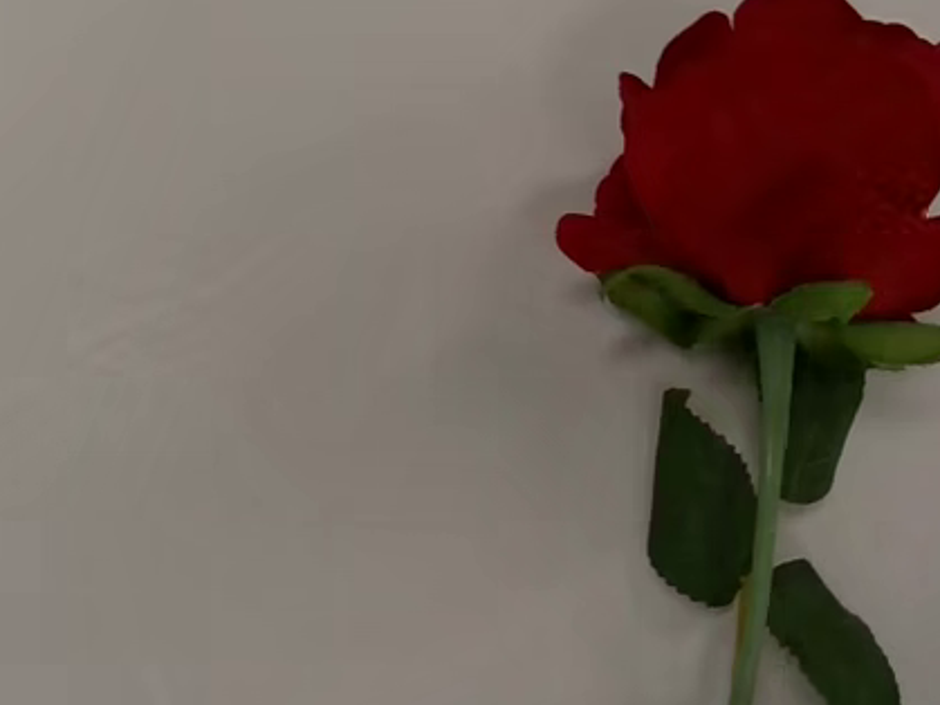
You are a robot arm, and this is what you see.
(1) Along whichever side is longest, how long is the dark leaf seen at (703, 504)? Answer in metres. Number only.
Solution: 0.041
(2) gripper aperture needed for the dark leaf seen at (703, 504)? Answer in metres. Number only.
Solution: 0.025
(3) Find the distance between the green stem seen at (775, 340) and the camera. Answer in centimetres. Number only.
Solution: 19.4
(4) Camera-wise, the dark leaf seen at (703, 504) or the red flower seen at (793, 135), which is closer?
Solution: red flower
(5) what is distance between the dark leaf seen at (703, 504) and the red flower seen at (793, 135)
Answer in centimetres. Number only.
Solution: 8.9
